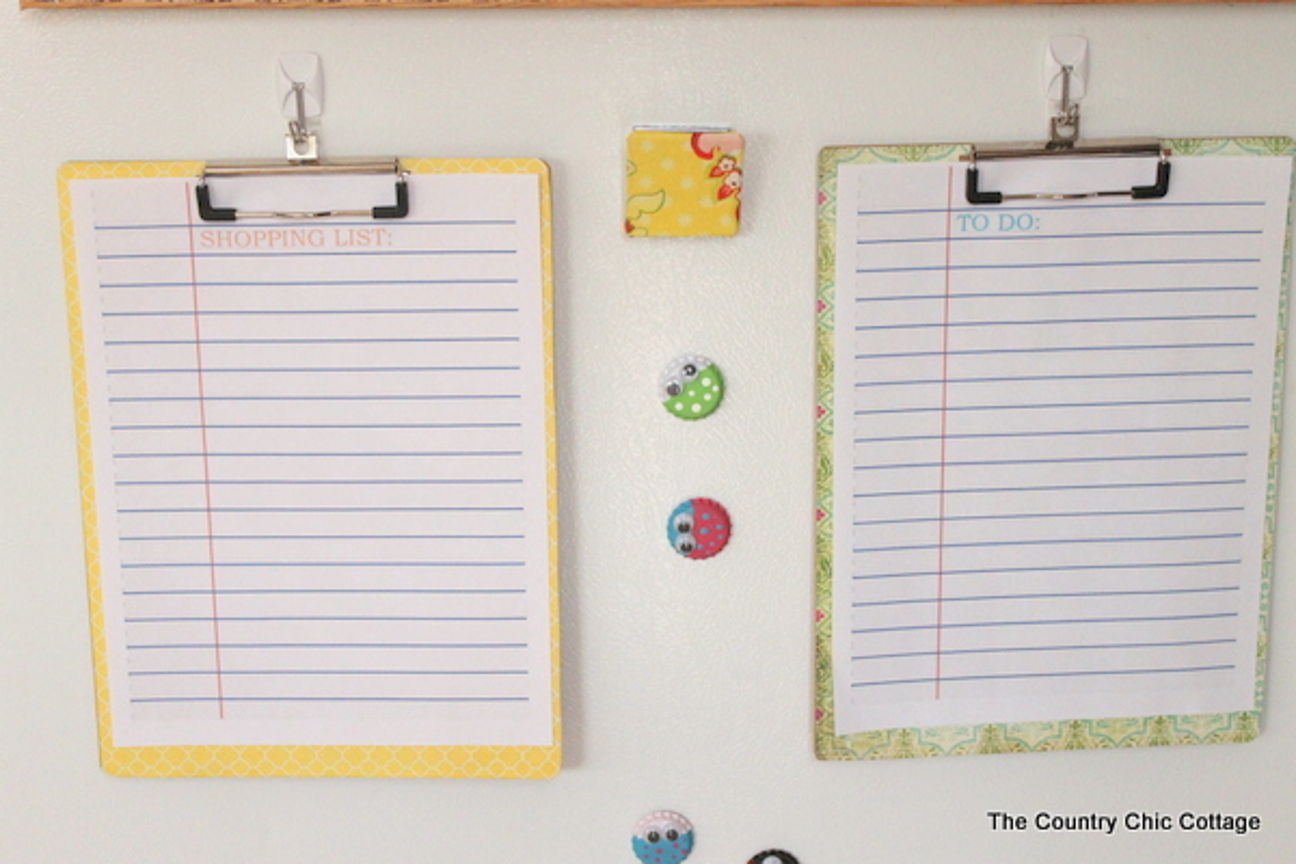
> What distance separates the yellow fabric magnet at x=683, y=182 from the camera in inches?
Estimated at 33.5 in.
> Tell me how far into the scene the metal clip on clipboard at x=301, y=154 sits, measured from the camera. Give it in inches.
The metal clip on clipboard at x=301, y=154 sits about 33.7 in away.
> Where along the depth axis is the yellow clipboard at x=111, y=536, counting from the camera in inches?
It's about 34.6 in away.
> camera to the spot at pixel x=411, y=733 distance pls
Give it in inches.
35.2 in from the camera.
> Say how far the green patterned clipboard at x=828, y=519 is from the yellow fabric magnet at x=683, y=182. Give it in inches.
Just about 7.1 in.
> Can you tell how far the spot at pixel x=493, y=268 is from the camera in inches?
Looks like 33.9 in.
> Depth of the notepad page at x=1050, y=443 from the viewer in inches?
The notepad page at x=1050, y=443 sits about 34.9 in away.
